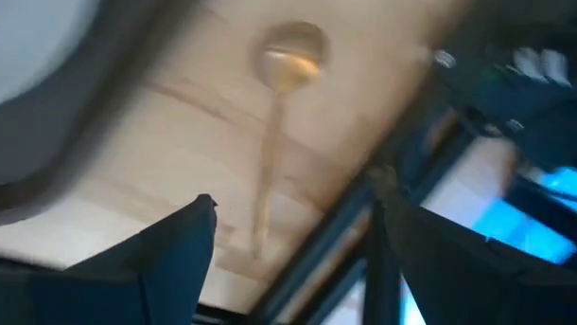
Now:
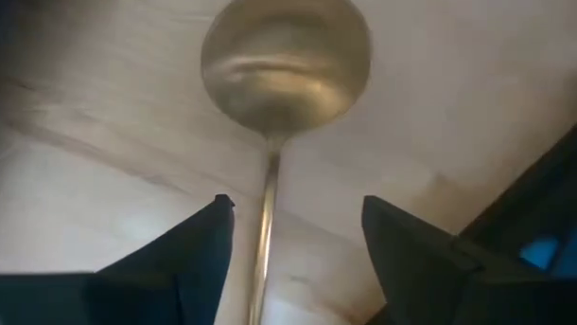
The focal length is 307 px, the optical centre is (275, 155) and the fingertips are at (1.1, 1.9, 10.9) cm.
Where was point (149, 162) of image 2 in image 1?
[216, 105]
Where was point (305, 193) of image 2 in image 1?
[295, 124]
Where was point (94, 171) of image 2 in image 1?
[187, 110]
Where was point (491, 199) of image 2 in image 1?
[382, 128]
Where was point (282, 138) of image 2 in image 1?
[285, 93]
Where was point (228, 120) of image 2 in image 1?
[257, 83]
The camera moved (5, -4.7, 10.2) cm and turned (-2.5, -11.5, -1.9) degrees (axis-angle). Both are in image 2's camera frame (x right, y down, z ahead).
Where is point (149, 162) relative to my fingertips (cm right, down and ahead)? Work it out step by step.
Match in image 1: (216, 105)
Lens distortion: small
With the camera's turn undone = (216, 105) rotated by (2.5, 11.5, 1.9) degrees = (280, 91)
Shift in x = 280 - 149 = 131 px
Pixels from centre = 280 - 275 = 5 px
Depth = (focal length × move right - pixels from centre × move ahead) / shift = (307 × 5 - 5 × 10.2) / 131 = (1535 - 51) / 131 = 1484 / 131 = 11.3 cm
Right of the camera = (x - centre x) × depth / focal length = (149 - 275) × 11.3 / 307 = -4.6 cm
Down from the camera = (y - centre y) × depth / focal length = (162 - 155) × 11.3 / 307 = 0.3 cm
From the fingertips = (right, down, depth) - fingertips = (-4.6, 0.3, 11.3) - (1.1, 1.9, 10.9) = (-5.7, -1.6, 0.4) cm
Would the fingertips close on that exact spot? no
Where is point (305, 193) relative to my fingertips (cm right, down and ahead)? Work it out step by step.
Match in image 1: (295, 124)
Lens distortion: small
With the camera's turn undone = (295, 124) rotated by (2.5, 11.5, 1.9) degrees = (360, 111)
Shift in y = 111 - 193 = -82 px
Pixels from centre = 111 - 155 = -44 px
Depth = (focal length × move down - pixels from centre × move ahead) / shift = (307 × (-4.7) - (-44) × 10.2) / (-82) = (-1442.9 - (-448.8)) / (-82) = -994.1 / (-82) = 12.1 cm
Right of the camera = (x - centre x) × depth / focal length = (305 - 275) × 12.1 / 307 = 1.2 cm
Down from the camera = (y - centre y) × depth / focal length = (193 - 155) × 12.1 / 307 = 1.5 cm
From the fingertips = (right, down, depth) - fingertips = (1.2, 1.5, 12.1) - (1.1, 1.9, 10.9) = (0.1, -0.4, 1.2) cm
Would the fingertips close on that exact spot? maybe
